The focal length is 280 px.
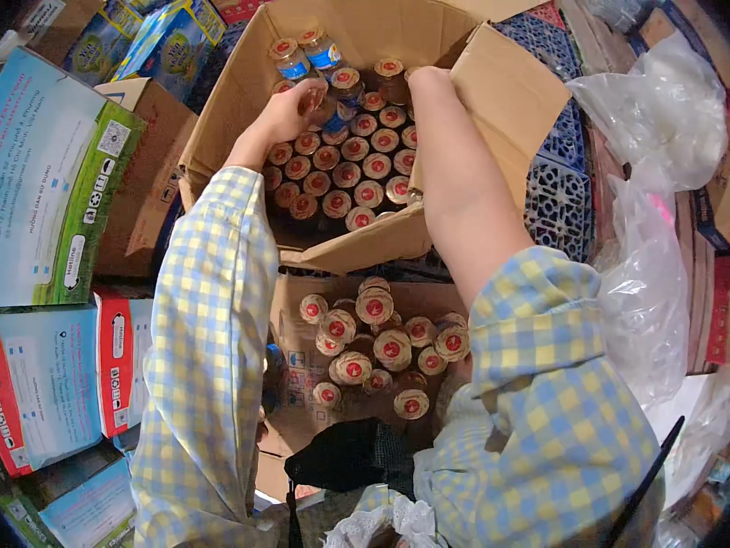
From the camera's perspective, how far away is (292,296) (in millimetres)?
516

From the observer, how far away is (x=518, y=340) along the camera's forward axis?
0.108 meters

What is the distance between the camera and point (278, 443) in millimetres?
511

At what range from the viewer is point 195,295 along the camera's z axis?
0.178 metres

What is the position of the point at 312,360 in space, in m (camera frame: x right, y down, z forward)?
(-0.100, 0.164, 0.511)

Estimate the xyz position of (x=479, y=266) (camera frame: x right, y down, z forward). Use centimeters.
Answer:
(6.1, -0.4, 14.1)

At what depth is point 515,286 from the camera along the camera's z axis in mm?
117

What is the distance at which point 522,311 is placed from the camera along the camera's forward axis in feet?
0.367

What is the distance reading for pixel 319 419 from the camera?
1.645 ft

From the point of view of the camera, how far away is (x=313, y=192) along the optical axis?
45.0cm

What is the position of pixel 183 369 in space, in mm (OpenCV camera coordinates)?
(-118, 63, 148)

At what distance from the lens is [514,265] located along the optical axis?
0.390ft
